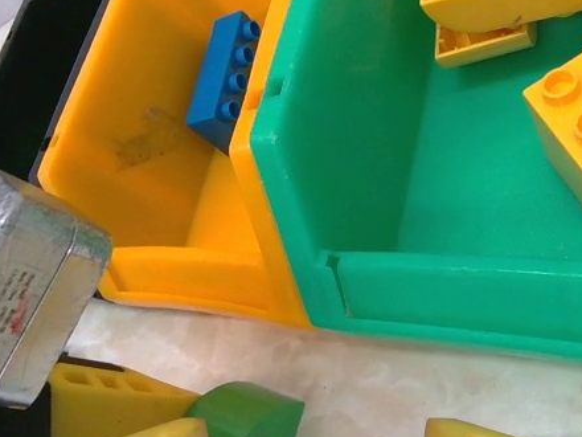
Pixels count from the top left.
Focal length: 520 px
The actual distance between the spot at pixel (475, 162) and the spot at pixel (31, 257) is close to 14.8 cm.
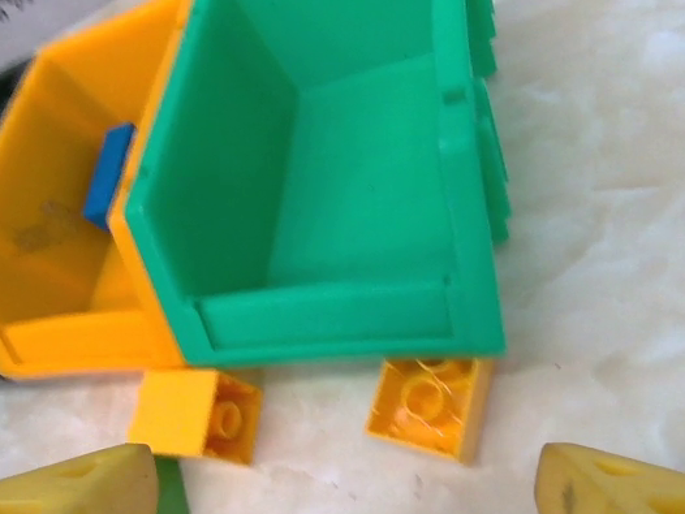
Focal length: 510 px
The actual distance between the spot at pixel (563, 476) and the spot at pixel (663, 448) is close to 9.0 cm.
